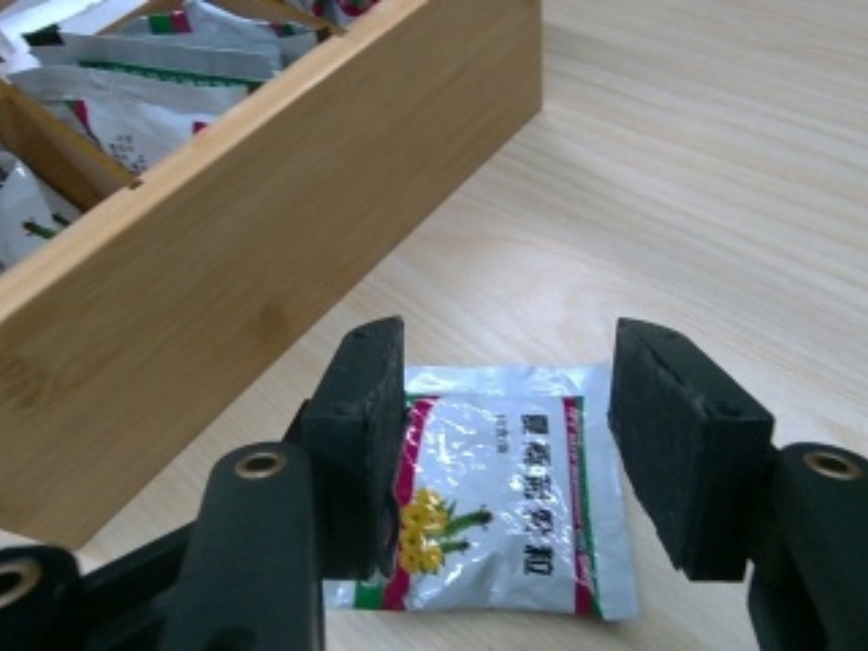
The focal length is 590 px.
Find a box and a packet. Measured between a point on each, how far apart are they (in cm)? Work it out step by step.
Box: at (52, 391), depth ≈ 13.7 cm
Packet: at (508, 484), depth ≈ 15.3 cm
Offset across the image ≈ 11.1 cm
Depth offset = 15.3 − 13.7 = 1.6 cm
Total distance = √(offset across the image² + depth offset²) = √(11.1² + 1.6²) = 11.2 cm
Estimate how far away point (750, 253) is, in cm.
19.6
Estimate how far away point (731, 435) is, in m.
0.070
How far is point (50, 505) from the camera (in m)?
0.153
